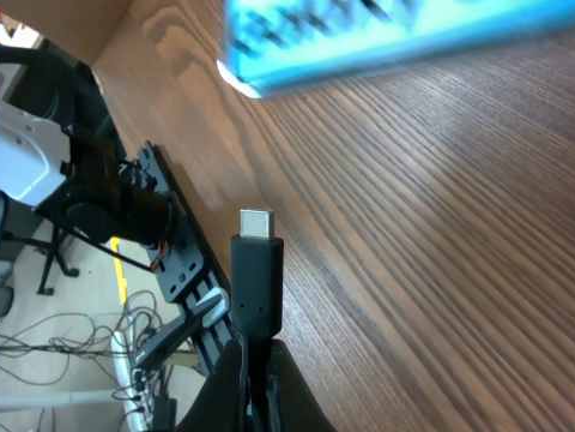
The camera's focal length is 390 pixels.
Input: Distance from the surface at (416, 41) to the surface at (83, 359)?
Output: Around 204.1 centimetres, point to point.
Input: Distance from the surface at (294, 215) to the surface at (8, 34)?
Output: Around 203.9 centimetres, point to point.
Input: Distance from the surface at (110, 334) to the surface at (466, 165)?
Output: Around 174.8 centimetres, point to point.
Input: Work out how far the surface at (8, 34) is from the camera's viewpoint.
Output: The camera is 169.1 centimetres from the surface at (8, 34).
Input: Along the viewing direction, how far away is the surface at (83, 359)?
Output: Estimated at 172.3 centimetres.
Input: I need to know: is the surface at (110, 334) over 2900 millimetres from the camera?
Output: no
